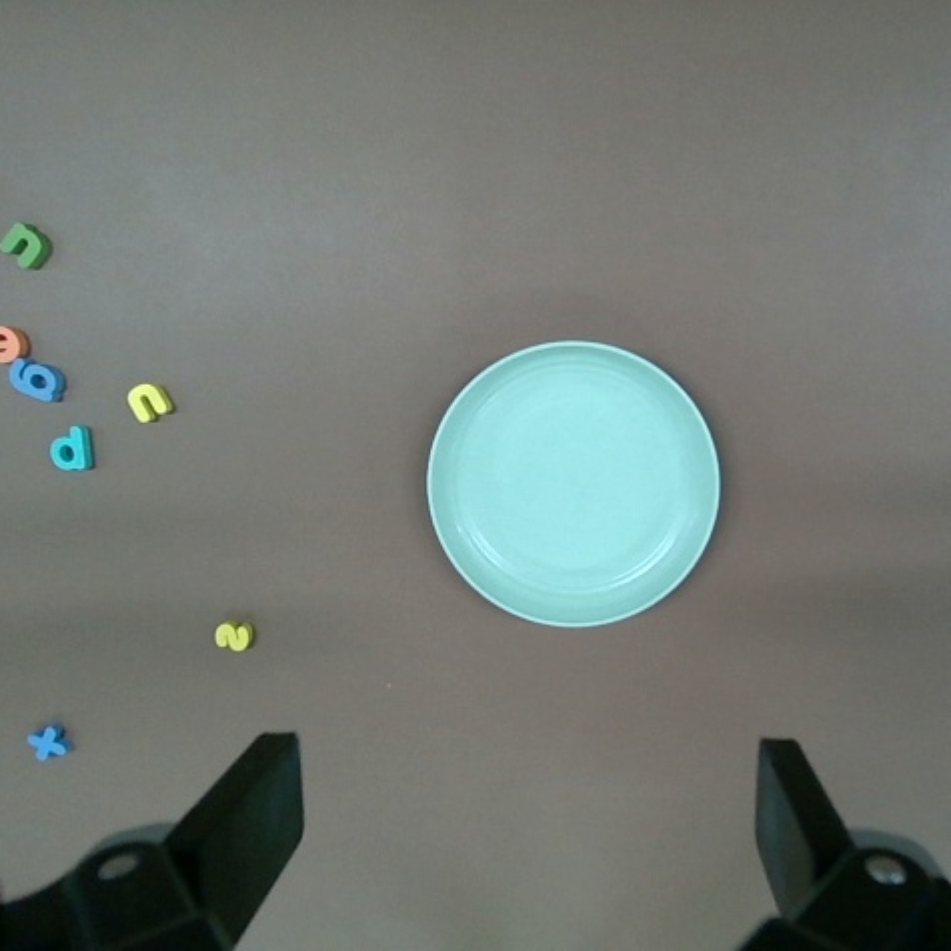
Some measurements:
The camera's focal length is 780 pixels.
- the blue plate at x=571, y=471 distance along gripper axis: 15 inches
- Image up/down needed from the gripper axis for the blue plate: up
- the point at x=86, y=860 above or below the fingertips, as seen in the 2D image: below
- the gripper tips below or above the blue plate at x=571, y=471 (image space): below
